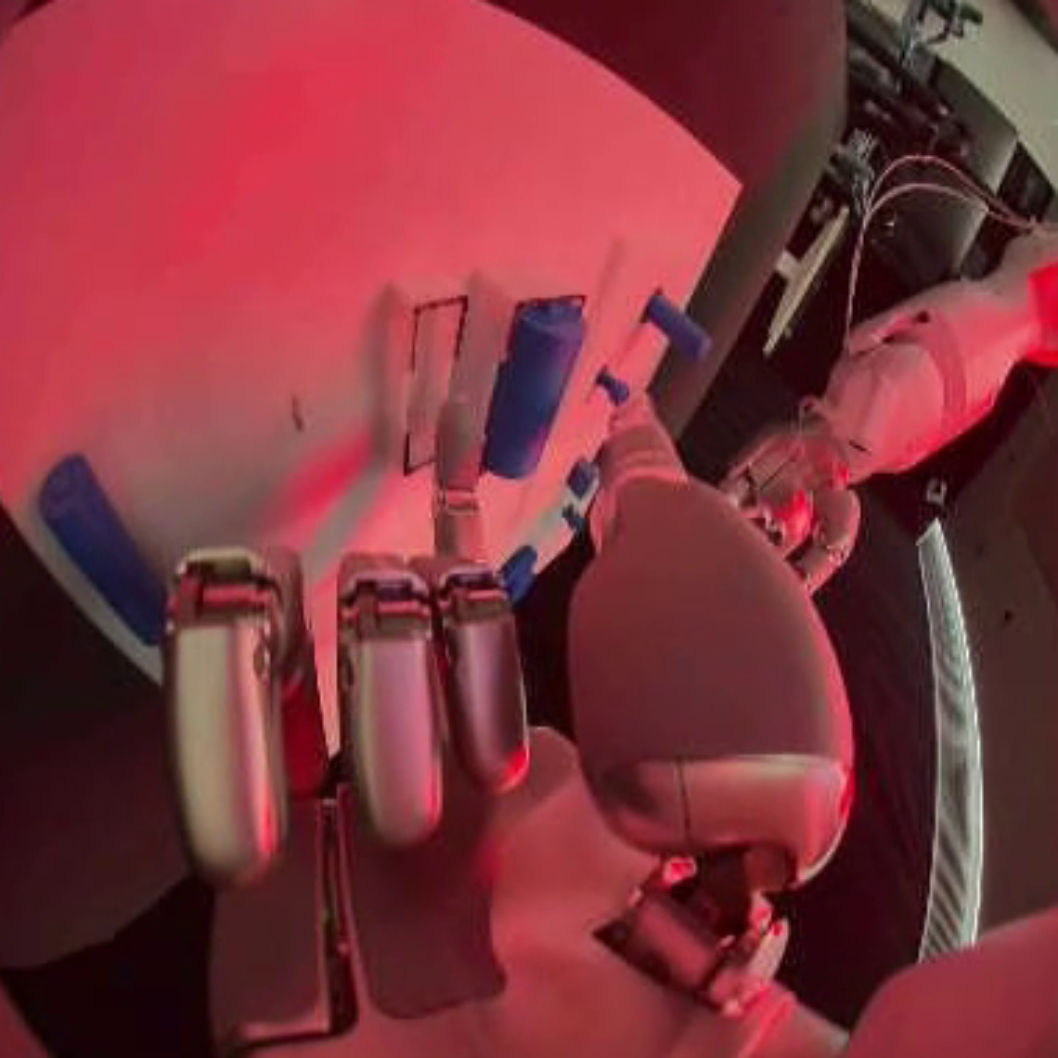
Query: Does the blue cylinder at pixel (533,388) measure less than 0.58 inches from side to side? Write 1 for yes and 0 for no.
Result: 0
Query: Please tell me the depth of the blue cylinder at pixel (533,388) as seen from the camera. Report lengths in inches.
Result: Roughly 5.3 inches
